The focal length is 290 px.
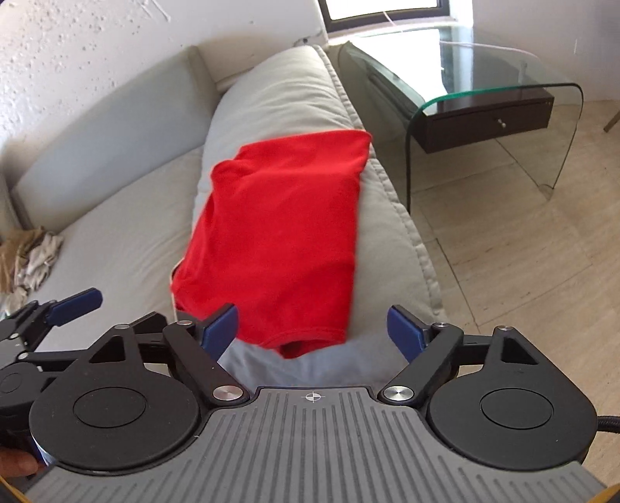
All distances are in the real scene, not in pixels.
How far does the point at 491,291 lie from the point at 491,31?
2.760ft

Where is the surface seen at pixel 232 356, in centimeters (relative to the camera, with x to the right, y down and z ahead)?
(-8.9, 11.7, 27.8)

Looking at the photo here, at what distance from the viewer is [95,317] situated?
0.374m

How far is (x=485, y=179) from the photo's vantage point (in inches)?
30.11

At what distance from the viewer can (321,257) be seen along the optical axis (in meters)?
0.242

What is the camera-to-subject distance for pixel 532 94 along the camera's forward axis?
428 millimetres

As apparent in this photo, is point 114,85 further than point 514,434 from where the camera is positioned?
Yes

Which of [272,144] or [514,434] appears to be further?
[272,144]

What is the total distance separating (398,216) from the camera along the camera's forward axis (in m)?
0.279

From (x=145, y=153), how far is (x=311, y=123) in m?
0.505

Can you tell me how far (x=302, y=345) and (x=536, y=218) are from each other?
30.25 inches

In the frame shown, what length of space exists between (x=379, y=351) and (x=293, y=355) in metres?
0.074

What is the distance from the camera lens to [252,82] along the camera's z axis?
1.694 feet

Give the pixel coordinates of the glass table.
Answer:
(484, 77)

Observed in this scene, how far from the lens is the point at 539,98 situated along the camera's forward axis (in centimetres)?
42.8

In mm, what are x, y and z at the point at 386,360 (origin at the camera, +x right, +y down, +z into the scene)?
(59, 99, 231)

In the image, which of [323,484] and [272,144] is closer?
[323,484]

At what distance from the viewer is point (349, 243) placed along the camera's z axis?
248 millimetres
